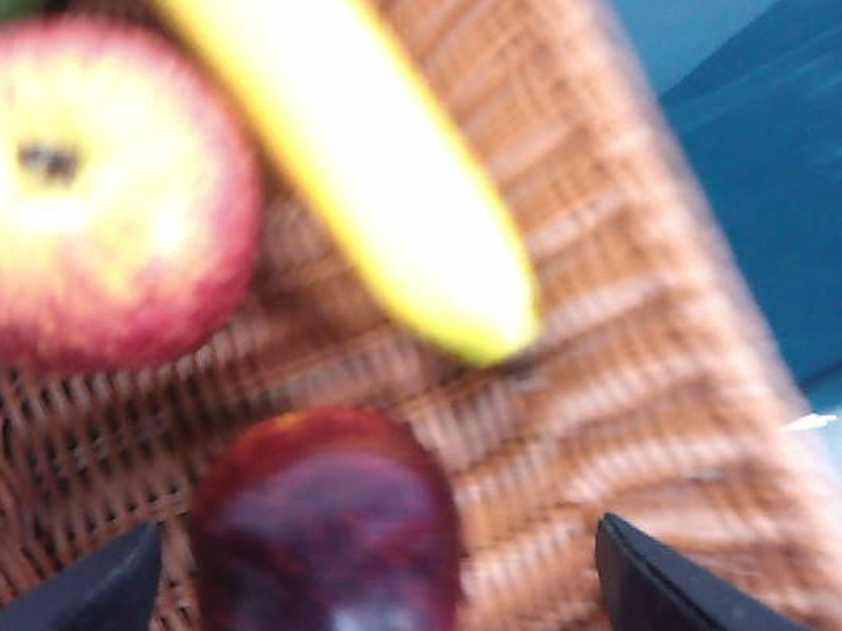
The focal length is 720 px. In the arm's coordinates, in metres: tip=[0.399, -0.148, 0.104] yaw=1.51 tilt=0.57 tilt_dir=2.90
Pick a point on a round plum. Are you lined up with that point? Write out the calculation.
Round plum: at (325, 558)
Where the gripper would land: (384, 537)
Offset right in the image ~ -0.010 m
Offset up in the image ~ -0.004 m
Image right, in the arm's axes = (cos(yaw), sin(yaw)) = (cos(1.51), sin(1.51)) = (0.061, 0.998)
Image up, in the arm's axes = (-sin(yaw), cos(yaw)) = (-0.998, 0.061)
Move = offset right * image right + offset up * image up = -0.010 * (0.061, 0.998) + (-0.004) * (-0.998, 0.061) = (0.003, -0.010) m
Target = tip + move = (0.399, -0.148) + (0.003, -0.010) = (0.402, -0.158) m
Distance to move = sqrt(0.003**2 + (-0.010)**2) = 0.010 m
Lined up (within 0.02 m)? 0.010 < 0.02, so yes
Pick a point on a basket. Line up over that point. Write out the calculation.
Basket: at (623, 382)
Where the gripper would land: (384, 537)
Offset right in the image ~ 0.062 m
Offset up in the image ~ 0.035 m
Image right, in the arm's axes = (cos(yaw), sin(yaw)) = (cos(1.51), sin(1.51)) = (0.061, 0.998)
Image up, in the arm's axes = (-sin(yaw), cos(yaw)) = (-0.998, 0.061)
Move = offset right * image right + offset up * image up = 0.062 * (0.061, 0.998) + 0.035 * (-0.998, 0.061) = (-0.031, 0.064) m
Target = tip + move = (0.399, -0.148) + (-0.031, 0.064) = (0.368, -0.084) m
Distance to move = sqrt((-0.031)**2 + 0.064**2) = 0.071 m
Lined up before the move (within 0.02 m)? 0.071 >= 0.02, so no
